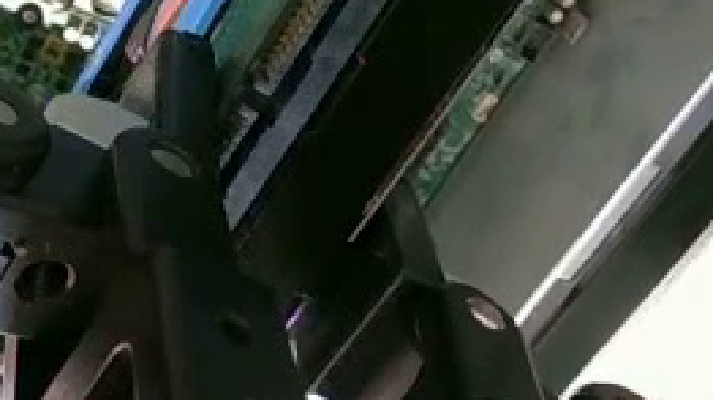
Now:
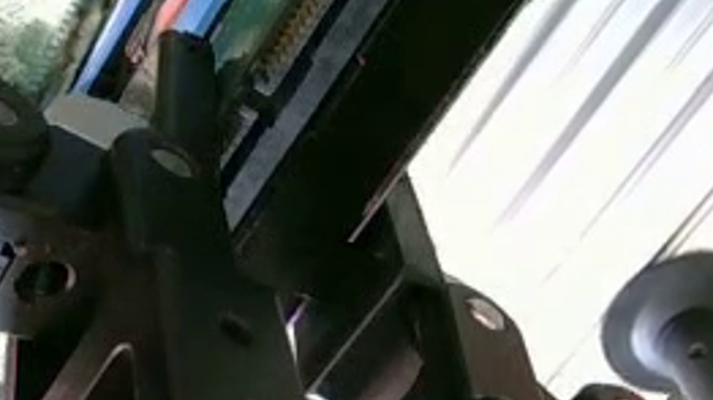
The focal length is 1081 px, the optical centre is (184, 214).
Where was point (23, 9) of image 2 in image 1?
hidden
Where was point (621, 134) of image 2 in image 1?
out of view
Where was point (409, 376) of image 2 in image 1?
on the gripper
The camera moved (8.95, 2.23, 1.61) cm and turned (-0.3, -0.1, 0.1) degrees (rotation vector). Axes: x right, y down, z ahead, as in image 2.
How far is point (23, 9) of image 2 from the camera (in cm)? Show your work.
In image 1: hidden, so can't triangulate
Depth ≈ 44.3 cm
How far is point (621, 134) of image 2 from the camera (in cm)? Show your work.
In image 1: out of view, so can't triangulate
Depth ≈ 48.4 cm
